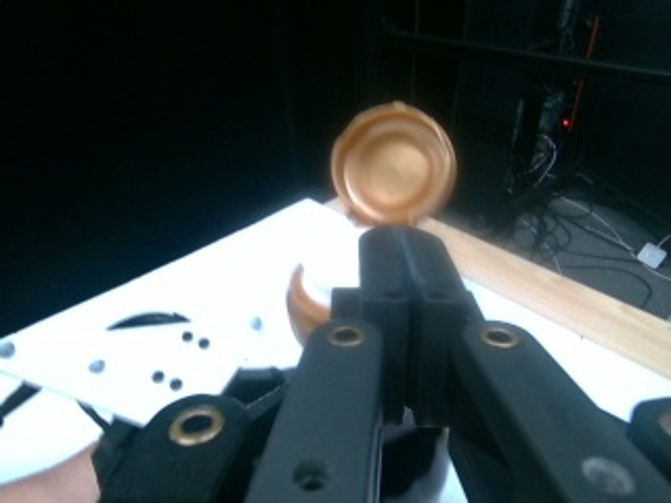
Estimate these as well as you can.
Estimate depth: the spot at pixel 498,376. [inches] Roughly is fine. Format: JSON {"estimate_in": 2}
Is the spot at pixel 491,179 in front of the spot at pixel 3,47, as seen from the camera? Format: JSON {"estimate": false}
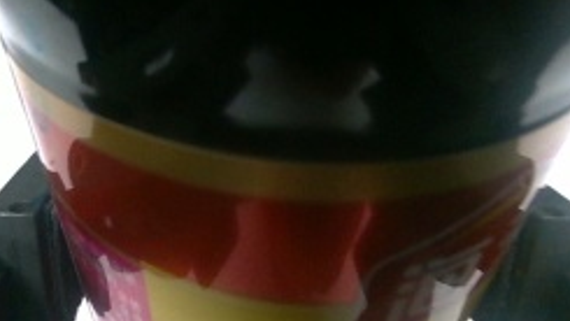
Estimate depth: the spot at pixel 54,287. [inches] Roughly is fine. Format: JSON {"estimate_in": 3}
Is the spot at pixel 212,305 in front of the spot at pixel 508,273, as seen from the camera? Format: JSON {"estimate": true}
